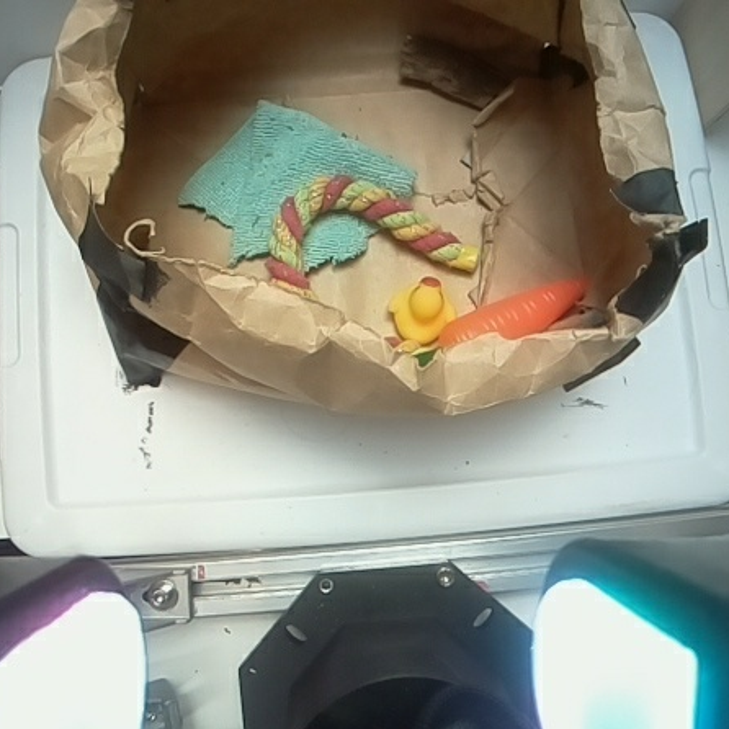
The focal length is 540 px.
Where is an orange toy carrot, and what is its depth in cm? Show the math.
Position in the image: (520, 311)
Endpoints: (437, 343), (586, 294)
Size in the image = sqrt((586 - 437)^2 + (343 - 294)^2) = 157 px
Physical size: about 8.2 cm
Depth = focal length * physical size / size in the image = 540 * 8.2 / 157 = 28.2 cm
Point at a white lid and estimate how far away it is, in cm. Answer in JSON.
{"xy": [362, 460], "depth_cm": 28.5}
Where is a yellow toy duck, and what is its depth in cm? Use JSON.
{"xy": [424, 311], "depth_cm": 27.6}
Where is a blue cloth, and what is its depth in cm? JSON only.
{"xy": [290, 187], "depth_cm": 28.9}
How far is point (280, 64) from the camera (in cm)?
29.6
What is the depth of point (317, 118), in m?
0.297
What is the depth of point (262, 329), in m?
0.174
